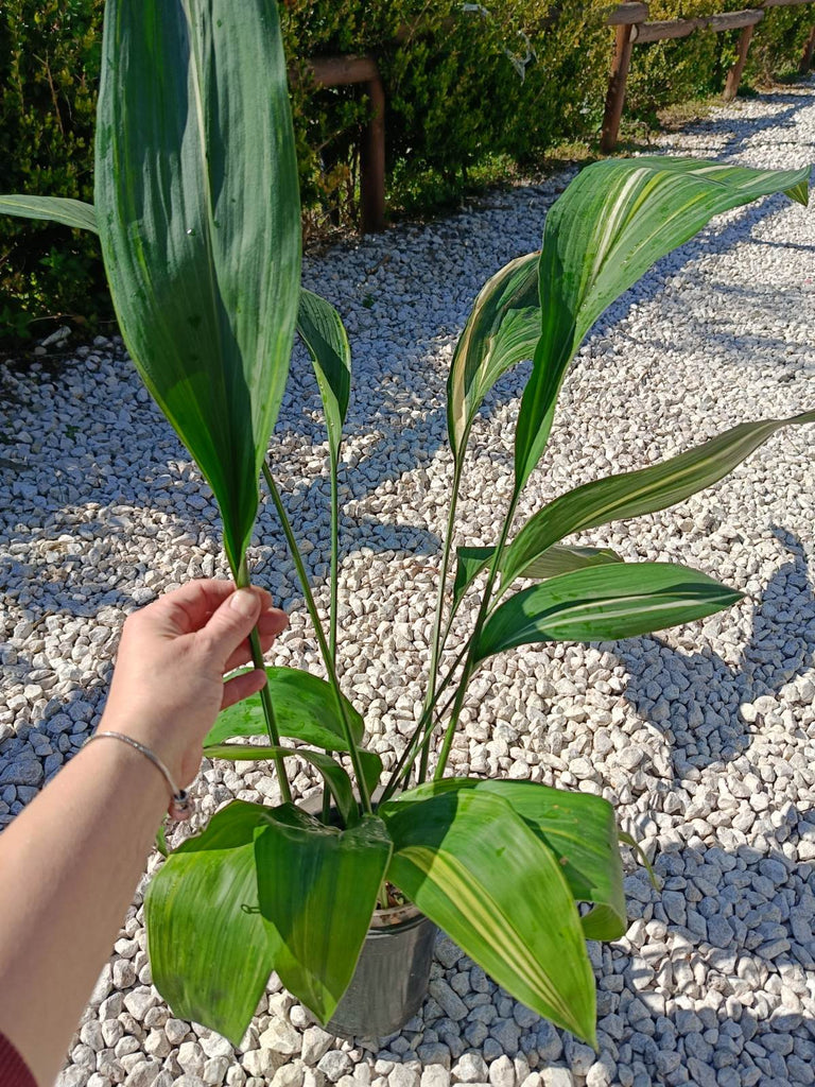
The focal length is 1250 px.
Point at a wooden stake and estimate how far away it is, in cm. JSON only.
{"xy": [373, 161], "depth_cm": 353.8}
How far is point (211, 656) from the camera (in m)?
1.03
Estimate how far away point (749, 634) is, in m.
2.00
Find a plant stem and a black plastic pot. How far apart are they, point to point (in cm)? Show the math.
Plant stem: at (332, 611), depth ≈ 139.6 cm
Black plastic pot: at (387, 976), depth ≈ 130.1 cm
Offset across the image ≈ 38.0 cm
Depth offset = 139.6 − 130.1 = 9.5 cm
Total distance = √(offset across the image² + depth offset²) = √(38.0² + 9.5²) = 39.2 cm
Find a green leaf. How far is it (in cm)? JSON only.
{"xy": [604, 605], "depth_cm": 121.4}
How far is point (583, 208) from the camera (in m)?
1.09
